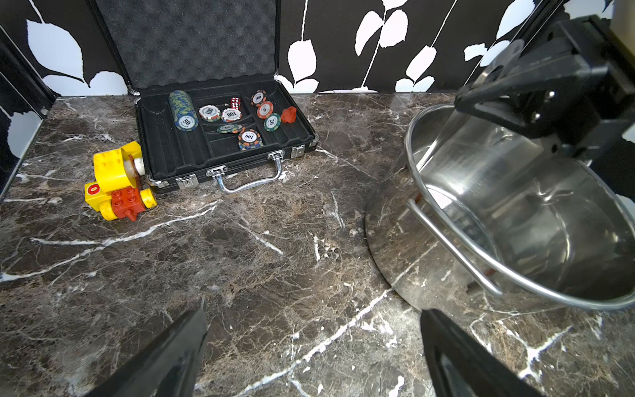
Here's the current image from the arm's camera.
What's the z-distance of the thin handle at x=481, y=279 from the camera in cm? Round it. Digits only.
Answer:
17
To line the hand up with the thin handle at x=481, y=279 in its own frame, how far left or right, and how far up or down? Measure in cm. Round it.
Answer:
right: 13 and down: 5
